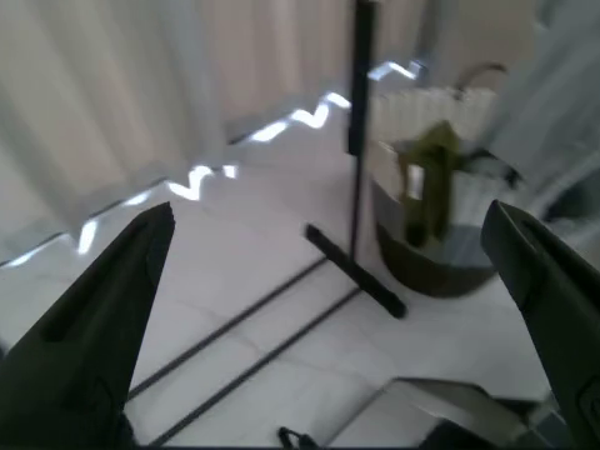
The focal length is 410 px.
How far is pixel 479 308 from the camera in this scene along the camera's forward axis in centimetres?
111.8

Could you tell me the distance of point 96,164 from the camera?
1300 mm

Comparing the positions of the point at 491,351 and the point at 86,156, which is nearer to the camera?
the point at 491,351

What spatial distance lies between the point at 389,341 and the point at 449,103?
0.629 metres

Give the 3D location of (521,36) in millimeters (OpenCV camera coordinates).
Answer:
(741, -628, 1354)

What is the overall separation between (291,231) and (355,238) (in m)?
0.324

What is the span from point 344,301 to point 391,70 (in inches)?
50.30

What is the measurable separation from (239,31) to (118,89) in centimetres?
43.5

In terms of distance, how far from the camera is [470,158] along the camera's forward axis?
77.6 centimetres

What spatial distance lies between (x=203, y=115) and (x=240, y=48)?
0.264 meters

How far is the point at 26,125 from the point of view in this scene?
1.095m

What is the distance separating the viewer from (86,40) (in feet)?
3.520

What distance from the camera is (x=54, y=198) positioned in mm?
1207

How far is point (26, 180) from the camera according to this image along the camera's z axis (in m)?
1.107

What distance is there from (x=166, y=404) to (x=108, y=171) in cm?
77.2

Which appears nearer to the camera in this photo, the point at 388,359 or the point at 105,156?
the point at 388,359

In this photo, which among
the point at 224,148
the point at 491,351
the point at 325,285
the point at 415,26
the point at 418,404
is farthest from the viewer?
the point at 415,26

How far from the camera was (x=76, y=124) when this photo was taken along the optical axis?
118.4 centimetres

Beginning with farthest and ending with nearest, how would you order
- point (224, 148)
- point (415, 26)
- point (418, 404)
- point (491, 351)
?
point (415, 26) → point (224, 148) → point (491, 351) → point (418, 404)

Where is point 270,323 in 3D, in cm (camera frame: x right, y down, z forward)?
(-7.9, 27.0, 112.1)

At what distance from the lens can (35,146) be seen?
1.134 metres

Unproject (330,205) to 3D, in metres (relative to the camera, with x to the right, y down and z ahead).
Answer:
(0.108, -0.067, 1.410)
